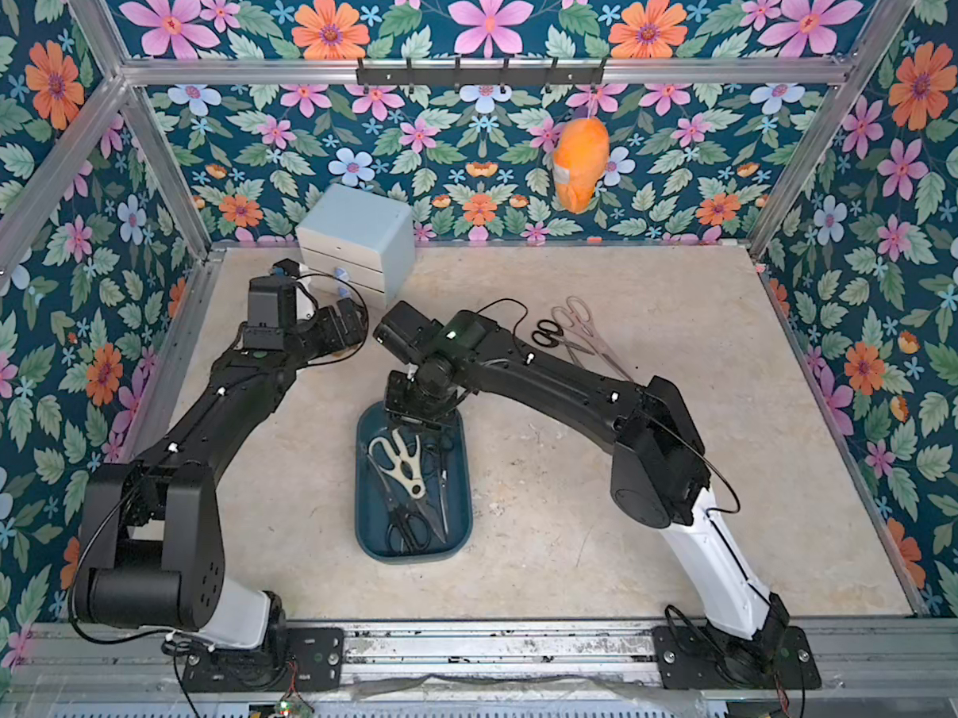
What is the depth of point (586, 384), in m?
0.581
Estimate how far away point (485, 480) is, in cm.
91.3
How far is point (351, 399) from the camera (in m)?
0.992
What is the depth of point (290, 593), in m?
0.819
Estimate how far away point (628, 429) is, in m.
0.538
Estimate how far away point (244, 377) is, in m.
0.622
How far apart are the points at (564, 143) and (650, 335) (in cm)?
39.3
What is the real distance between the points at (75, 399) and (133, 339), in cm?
17.4
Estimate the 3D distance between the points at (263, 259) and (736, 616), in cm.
99.8
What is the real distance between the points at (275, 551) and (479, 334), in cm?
47.2
